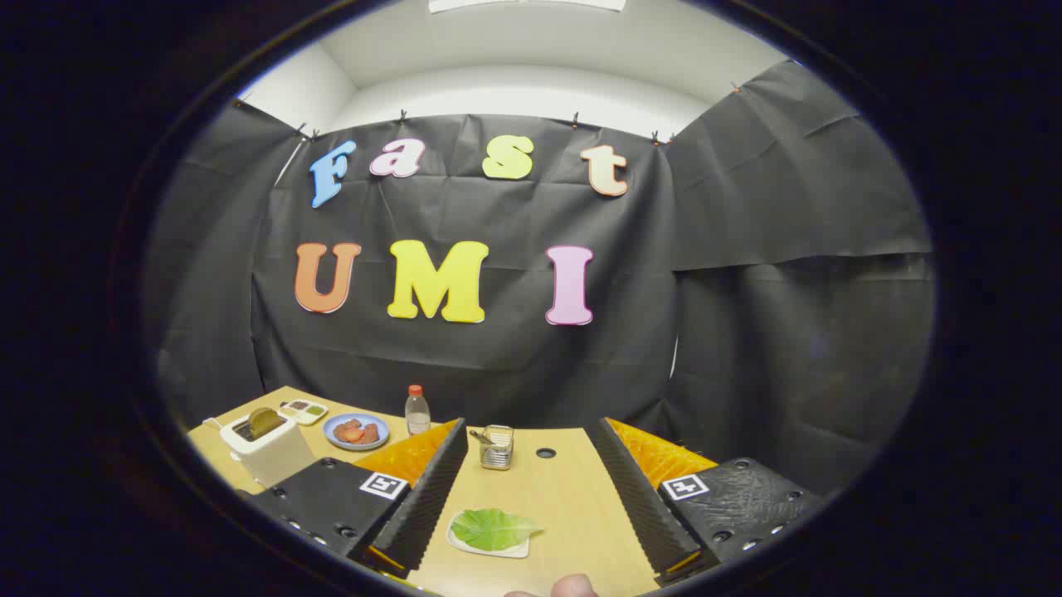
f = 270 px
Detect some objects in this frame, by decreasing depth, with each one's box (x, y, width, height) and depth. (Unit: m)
- colorful foam letter: [546, 245, 47, 80]; 0.935 m
- colorful foam letter: [580, 145, 48, 52]; 0.931 m
- black curtain: [253, 115, 425, 314]; 0.917 m
- colorful foam letter: [482, 135, 51, 44]; 0.903 m
- colorful foam letter: [387, 240, 102, 83]; 0.901 m
- colorful foam letter: [370, 138, 56, 40]; 0.838 m
- clear bottle: [405, 385, 26, 51]; 0.543 m

